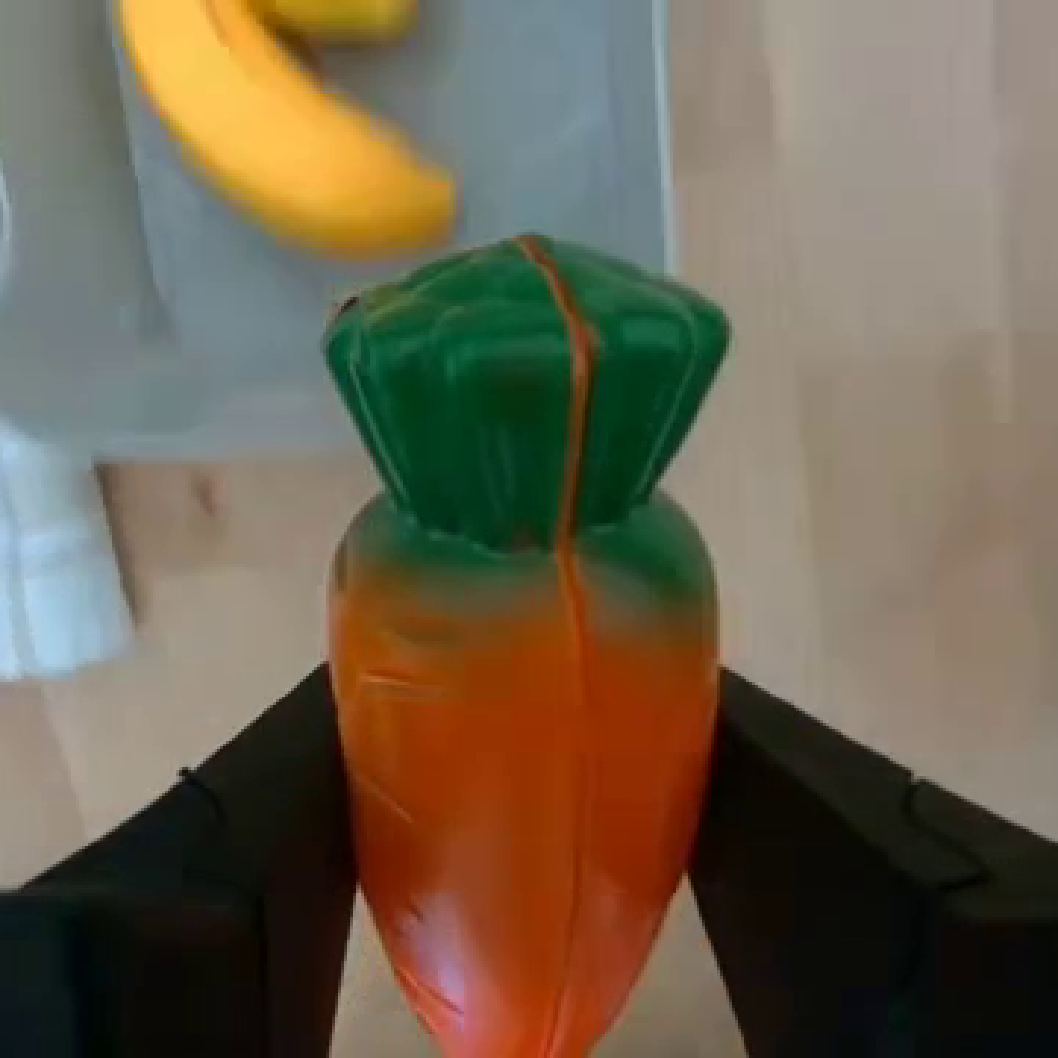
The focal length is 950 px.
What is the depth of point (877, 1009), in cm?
6.3
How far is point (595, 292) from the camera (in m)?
0.071
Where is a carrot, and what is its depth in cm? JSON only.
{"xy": [524, 362], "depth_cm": 6.6}
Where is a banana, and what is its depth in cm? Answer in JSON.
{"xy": [315, 166], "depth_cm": 19.7}
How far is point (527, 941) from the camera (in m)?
0.078
